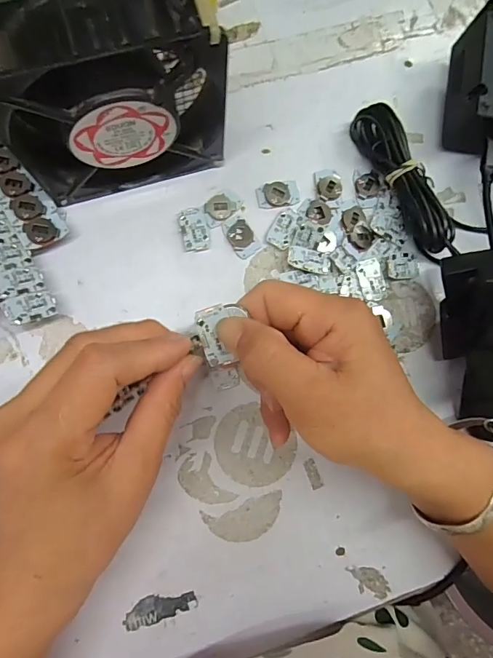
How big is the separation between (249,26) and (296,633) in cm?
43.0

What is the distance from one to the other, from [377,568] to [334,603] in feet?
0.118

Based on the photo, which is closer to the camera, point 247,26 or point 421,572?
point 421,572

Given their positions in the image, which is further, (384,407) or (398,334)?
(398,334)

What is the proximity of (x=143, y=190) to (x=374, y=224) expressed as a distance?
165 millimetres

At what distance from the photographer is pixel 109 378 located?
160mm

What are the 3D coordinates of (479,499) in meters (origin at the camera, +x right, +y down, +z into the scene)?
(0.115, 0.084, 0.206)

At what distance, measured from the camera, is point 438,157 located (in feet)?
1.041

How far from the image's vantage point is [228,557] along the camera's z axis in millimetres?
271

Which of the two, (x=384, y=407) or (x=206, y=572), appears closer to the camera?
(x=384, y=407)

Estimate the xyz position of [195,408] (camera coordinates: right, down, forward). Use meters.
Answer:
(-0.034, 0.054, 0.280)

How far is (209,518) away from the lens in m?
0.272

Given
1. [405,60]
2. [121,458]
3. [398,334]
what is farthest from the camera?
[405,60]

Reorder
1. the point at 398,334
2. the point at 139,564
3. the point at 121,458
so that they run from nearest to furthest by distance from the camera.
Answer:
the point at 121,458, the point at 139,564, the point at 398,334

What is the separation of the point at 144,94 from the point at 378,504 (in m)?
0.284

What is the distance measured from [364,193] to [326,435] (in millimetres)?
193

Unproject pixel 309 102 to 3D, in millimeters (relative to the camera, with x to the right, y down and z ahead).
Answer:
(47, -169, 312)

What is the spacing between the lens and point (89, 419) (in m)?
0.157

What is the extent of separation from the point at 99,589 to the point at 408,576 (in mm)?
200

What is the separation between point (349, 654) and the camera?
8.38 inches

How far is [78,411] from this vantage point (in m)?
0.154

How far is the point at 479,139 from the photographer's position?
0.934 feet

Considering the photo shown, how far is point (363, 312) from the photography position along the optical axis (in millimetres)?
197
